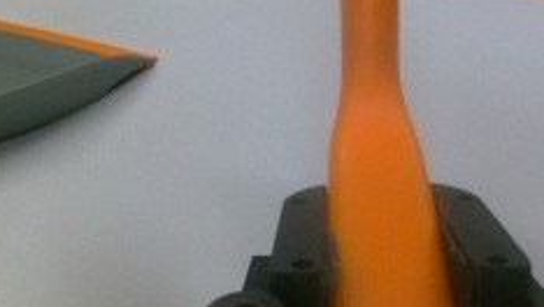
Depth estimate for pixel x=124, y=219, please. Give it in centimetres. Reply in plain English. -> It's roughly 21.1cm from the lens.
Of pixel x=166, y=103 and pixel x=175, y=261, which sits deeper in the scene? Reply in plain English. -> Pixel x=166, y=103 is deeper.
the depth at pixel x=112, y=224 (centimetres)? Reply in plain English. -> The depth is 21.0cm.
Report the depth value at pixel x=43, y=31. Give it in centimetres. Reply in plain English. -> Pixel x=43, y=31 sits about 34.9cm away.
